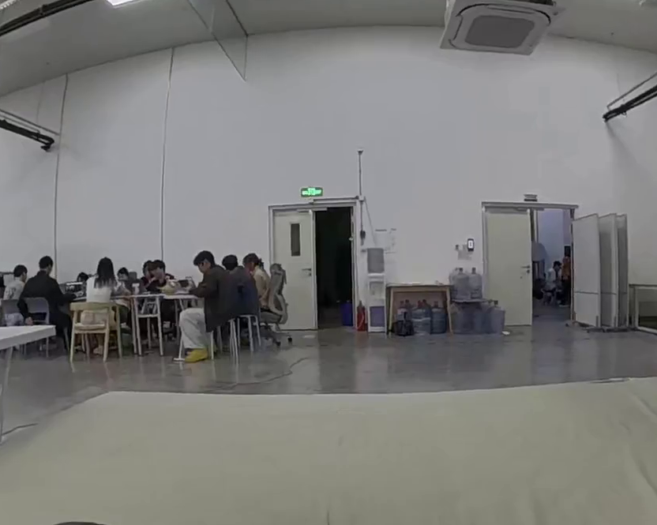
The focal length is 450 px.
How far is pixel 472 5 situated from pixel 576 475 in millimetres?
4149

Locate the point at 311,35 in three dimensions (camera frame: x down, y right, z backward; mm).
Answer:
(-4125, -399, -7590)

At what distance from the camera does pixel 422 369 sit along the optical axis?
4.322m

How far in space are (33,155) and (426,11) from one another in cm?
792.6

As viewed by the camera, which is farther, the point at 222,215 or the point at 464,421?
the point at 222,215

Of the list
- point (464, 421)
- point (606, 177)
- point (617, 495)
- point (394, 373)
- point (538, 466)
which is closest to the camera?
point (617, 495)

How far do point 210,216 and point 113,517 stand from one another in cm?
730.0

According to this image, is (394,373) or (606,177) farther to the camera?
(606,177)

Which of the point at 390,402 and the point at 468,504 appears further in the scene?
the point at 390,402

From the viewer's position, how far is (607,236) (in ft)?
19.657

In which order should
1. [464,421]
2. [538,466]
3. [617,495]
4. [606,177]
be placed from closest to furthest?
[617,495], [538,466], [464,421], [606,177]

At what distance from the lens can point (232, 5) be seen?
6671 mm

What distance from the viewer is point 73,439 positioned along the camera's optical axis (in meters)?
0.947

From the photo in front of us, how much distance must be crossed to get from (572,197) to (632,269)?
1.754 m

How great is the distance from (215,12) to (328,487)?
7088 millimetres

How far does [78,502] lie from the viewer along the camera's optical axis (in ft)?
2.079

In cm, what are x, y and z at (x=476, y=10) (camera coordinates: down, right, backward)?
(-240.1, 129.3, -365.9)

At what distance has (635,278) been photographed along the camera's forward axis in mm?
6852

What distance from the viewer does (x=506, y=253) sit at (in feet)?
23.542

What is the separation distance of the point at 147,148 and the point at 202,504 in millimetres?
8129

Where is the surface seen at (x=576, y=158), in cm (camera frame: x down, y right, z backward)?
(-198.4, 435.5, -709.7)

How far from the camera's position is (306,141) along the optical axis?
7.535 metres

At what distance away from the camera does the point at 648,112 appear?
693.0 centimetres
